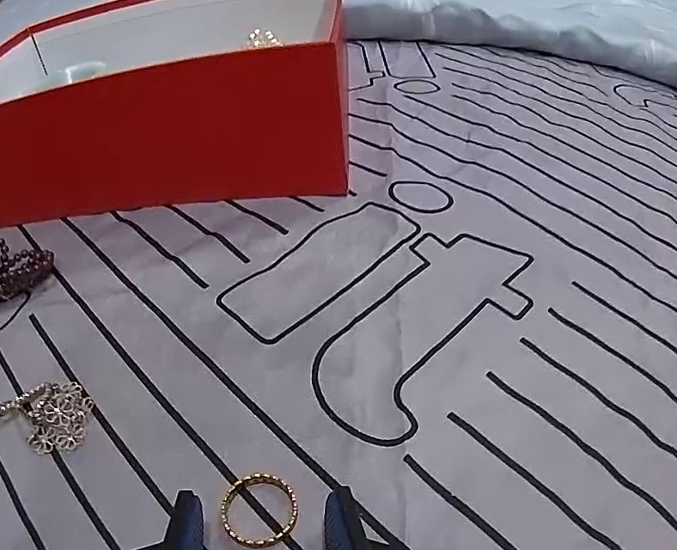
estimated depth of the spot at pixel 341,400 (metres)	0.149
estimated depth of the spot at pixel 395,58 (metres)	0.337
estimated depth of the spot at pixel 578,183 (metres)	0.225
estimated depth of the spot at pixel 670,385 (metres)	0.146
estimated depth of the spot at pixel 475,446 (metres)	0.136
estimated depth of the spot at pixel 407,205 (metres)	0.209
